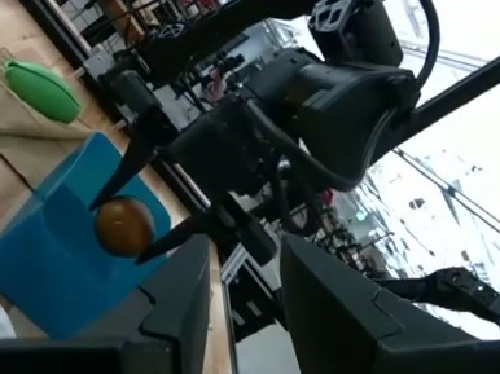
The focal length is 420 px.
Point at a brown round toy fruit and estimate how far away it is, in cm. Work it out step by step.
Position in the image: (123, 216)
Endpoints: (95, 227), (153, 227)
Apparent size = 153 - 95 = 58 px
Physical size ≈ 4.1 cm
Depth = focal length · physical size / apparent size = 420 · 4.1 / 58 = 29.7 cm
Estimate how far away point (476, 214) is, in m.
3.915
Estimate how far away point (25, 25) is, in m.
0.614
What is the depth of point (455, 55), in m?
3.555
